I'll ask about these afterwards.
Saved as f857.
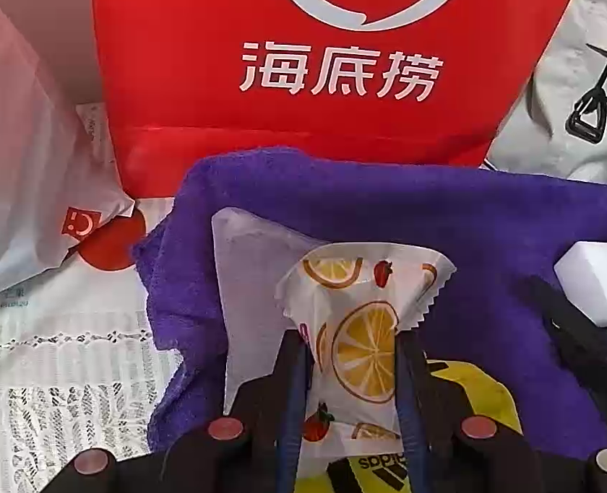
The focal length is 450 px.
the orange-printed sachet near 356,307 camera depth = 12 centimeters
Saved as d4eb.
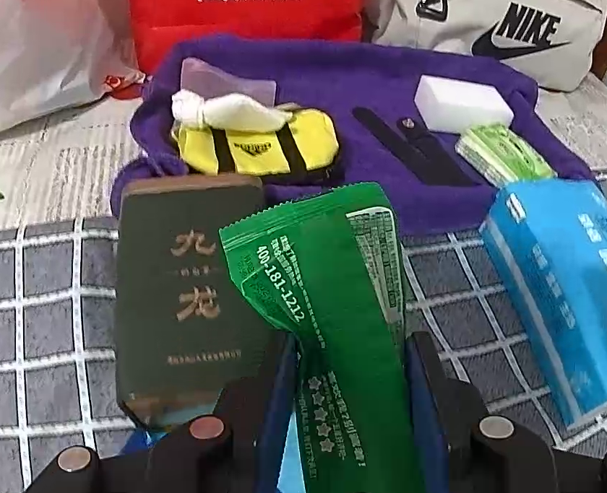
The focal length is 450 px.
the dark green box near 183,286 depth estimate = 19 centimeters
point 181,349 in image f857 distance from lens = 15 centimeters
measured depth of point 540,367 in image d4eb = 24 centimeters
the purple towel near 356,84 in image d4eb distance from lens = 40 centimeters
